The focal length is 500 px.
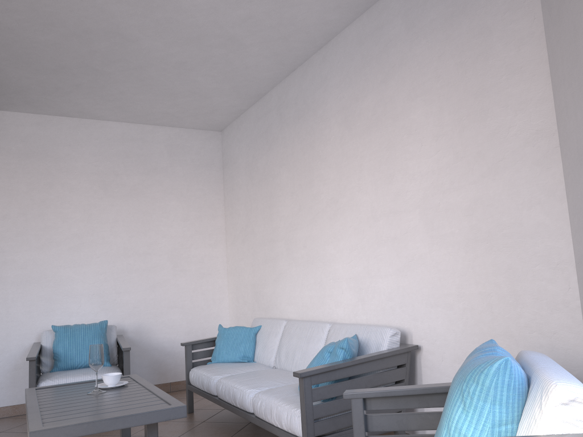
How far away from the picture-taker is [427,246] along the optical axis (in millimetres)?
2962

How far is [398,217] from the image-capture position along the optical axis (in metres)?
3.20

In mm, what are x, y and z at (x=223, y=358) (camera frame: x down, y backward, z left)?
(1202, -4325, 583)

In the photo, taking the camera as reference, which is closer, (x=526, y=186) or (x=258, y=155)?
(x=526, y=186)

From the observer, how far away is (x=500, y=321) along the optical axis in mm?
2512

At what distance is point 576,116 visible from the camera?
1947 mm

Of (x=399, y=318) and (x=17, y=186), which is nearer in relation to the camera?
(x=399, y=318)

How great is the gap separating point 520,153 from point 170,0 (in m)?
2.32

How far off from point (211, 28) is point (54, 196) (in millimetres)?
2571

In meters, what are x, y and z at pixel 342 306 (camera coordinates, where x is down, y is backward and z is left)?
(0.65, -3.74, -0.38)

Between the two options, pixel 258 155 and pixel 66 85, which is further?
pixel 258 155

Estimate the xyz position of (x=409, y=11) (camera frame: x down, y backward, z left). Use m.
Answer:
(-1.28, -3.12, -0.73)

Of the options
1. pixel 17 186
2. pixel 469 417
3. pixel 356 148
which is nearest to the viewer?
pixel 469 417

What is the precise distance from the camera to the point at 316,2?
11.0 ft

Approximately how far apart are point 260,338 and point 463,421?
10.0ft

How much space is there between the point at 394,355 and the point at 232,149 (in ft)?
11.3

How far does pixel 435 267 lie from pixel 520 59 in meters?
1.18

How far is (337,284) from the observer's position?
3790mm

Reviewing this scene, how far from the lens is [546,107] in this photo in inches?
90.7

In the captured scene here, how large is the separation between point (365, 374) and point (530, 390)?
5.35ft

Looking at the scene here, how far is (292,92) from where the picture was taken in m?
4.45

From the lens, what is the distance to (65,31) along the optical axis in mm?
3538

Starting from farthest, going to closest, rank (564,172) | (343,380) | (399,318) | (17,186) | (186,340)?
(186,340), (17,186), (399,318), (343,380), (564,172)
